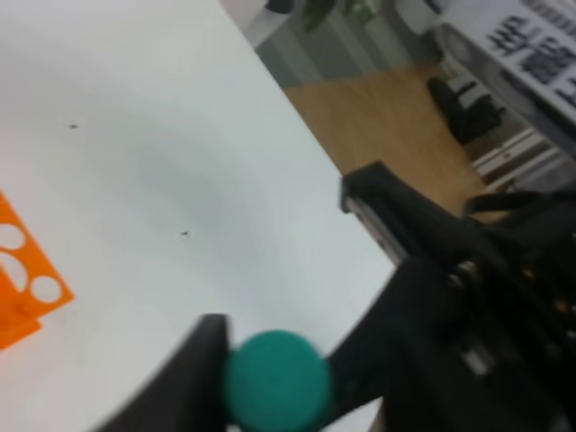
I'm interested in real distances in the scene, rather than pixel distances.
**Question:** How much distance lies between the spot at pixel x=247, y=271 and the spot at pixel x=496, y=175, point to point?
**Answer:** around 3.488 m

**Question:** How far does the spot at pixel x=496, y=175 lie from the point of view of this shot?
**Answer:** around 3.679 m

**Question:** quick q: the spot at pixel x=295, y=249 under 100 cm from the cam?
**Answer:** yep

